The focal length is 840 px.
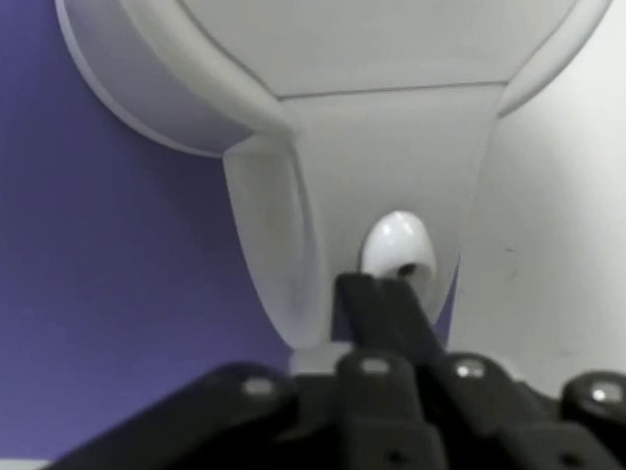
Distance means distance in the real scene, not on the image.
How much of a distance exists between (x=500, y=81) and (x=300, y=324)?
78 millimetres

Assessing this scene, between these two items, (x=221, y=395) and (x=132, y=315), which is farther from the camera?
(x=132, y=315)

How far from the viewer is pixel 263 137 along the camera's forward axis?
0.186 meters

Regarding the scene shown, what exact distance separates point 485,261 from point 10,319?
21.2 cm

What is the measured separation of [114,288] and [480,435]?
0.833 ft

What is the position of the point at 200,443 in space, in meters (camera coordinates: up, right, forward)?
(-0.026, -0.014, 0.105)

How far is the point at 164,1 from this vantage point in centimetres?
16.5

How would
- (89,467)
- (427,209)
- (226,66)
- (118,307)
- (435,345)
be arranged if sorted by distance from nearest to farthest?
(89,467), (435,345), (226,66), (427,209), (118,307)

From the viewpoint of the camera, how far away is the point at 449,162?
18.9 cm

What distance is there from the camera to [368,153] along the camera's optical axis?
0.183 metres

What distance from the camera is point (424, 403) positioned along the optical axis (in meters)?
0.130

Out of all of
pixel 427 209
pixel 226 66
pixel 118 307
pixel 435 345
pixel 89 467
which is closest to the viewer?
pixel 89 467

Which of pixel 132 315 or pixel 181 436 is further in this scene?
pixel 132 315

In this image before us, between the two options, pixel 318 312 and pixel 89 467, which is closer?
pixel 89 467

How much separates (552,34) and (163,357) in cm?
22.3

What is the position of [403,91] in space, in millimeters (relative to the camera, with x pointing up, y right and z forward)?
(30, 19, 180)

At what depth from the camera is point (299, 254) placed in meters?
0.209

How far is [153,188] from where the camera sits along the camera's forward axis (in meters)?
0.343

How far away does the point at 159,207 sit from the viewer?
34.5cm

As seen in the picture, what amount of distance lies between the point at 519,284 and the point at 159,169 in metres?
0.176

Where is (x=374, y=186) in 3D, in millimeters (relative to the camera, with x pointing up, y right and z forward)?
(11, 13, 185)

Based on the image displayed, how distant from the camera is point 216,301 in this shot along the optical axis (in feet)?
1.170

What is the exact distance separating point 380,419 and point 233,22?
0.300ft
